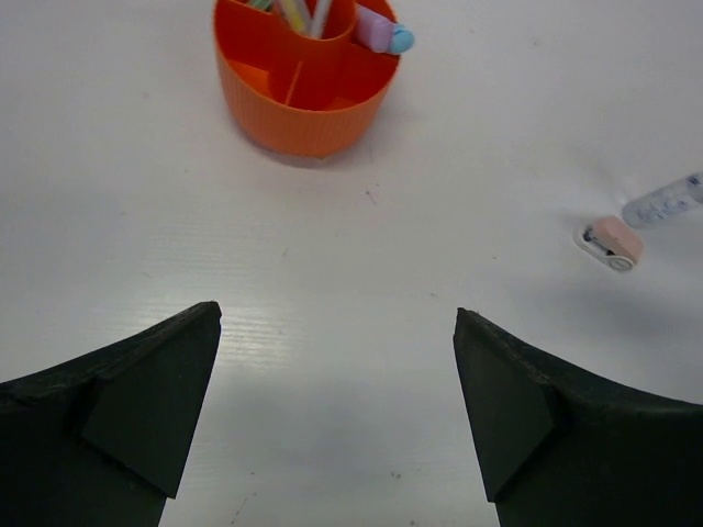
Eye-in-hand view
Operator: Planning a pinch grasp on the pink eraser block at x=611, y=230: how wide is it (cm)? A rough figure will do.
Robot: 3 cm
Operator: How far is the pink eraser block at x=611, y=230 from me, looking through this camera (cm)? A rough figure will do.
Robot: 42 cm
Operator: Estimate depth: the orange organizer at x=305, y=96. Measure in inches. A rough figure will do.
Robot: 14 in
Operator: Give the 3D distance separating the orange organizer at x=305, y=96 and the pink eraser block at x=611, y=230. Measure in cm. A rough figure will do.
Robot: 32 cm
